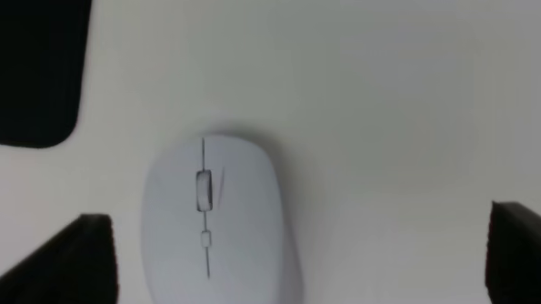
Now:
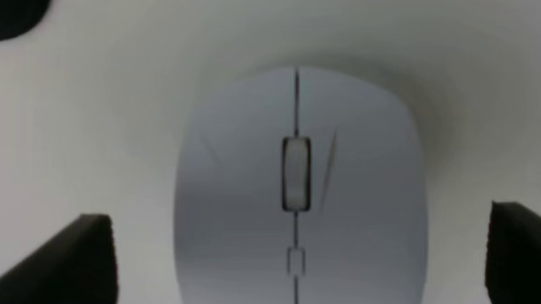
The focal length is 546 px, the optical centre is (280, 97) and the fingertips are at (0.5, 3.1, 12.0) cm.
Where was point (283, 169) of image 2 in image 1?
[196, 189]
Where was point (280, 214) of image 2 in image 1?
[196, 213]
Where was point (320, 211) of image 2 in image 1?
[218, 209]
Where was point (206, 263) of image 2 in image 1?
[157, 249]
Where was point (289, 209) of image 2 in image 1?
[201, 210]
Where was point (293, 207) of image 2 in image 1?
[203, 209]
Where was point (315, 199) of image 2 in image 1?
[214, 203]
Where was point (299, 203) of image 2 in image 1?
[206, 206]
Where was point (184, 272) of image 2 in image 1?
[145, 258]
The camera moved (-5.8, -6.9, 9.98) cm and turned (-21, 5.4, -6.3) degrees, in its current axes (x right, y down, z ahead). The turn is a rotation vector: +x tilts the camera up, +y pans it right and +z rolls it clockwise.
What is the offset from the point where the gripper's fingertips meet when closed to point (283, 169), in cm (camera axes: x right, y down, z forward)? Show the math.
Match in image 1: (196, 189)
Lens distortion: small
With the camera's turn undone = (196, 189) rotated by (21, -5.4, 6.3) degrees = (142, -27)
Disparity in y = -27 - 169 = -196 px
Pixels from centre = -27 - 97 = -124 px
Depth = (focal length * move down - pixels from centre * move ahead) / disparity = (546 * (-6.9) - (-124) * 9.98) / (-196) = (-3767.4 - (-1237.52)) / (-196) = -2529.88 / (-196) = 12.9 cm
Right of the camera = (x - centre x) * depth / focal length = (283 - 280) * 12.9 / 546 = 0.1 cm
Down from the camera = (y - centre y) * depth / focal length = (169 - 97) * 12.9 / 546 = 1.7 cm
Offset = (right, down, depth) - fingertips = (0.1, 1.7, 12.9) - (0.5, 3.1, 12.0) = (-0.4, -1.4, 0.9) cm
Between the fingers? maybe
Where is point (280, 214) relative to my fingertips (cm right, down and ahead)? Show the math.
Match in image 1: (196, 213)
Lens distortion: small
With the camera's turn undone = (196, 213) rotated by (21, -5.4, 6.3) degrees = (141, -2)
Disparity in y = -2 - 214 = -216 px
Pixels from centre = -2 - 97 = -99 px
Depth = (focal length * move down - pixels from centre * move ahead) / disparity = (546 * (-6.9) - (-99) * 9.98) / (-216) = (-3767.4 - (-988.02)) / (-216) = -2779.38 / (-216) = 12.9 cm
Right of the camera = (x - centre x) * depth / focal length = (280 - 280) * 12.9 / 546 = 0.0 cm
Down from the camera = (y - centre y) * depth / focal length = (214 - 97) * 12.9 / 546 = 2.8 cm
Offset = (right, down, depth) - fingertips = (0.0, 2.8, 12.9) - (0.5, 3.1, 12.0) = (-0.5, -0.3, 0.9) cm
Between the fingers? maybe
